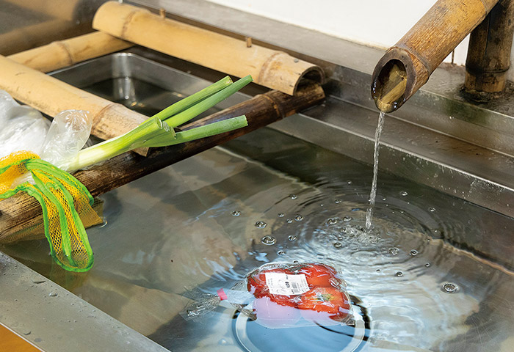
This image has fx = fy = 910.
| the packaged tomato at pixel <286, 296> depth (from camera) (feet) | 4.1 |
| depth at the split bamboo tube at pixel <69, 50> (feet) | 6.3 |
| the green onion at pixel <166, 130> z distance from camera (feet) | 4.5 |
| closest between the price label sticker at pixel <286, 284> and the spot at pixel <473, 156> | price label sticker at pixel <286, 284> |
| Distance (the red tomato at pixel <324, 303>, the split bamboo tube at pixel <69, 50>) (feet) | 3.1 |
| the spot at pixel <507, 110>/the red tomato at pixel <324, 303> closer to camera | red tomato at pixel <324, 303> |
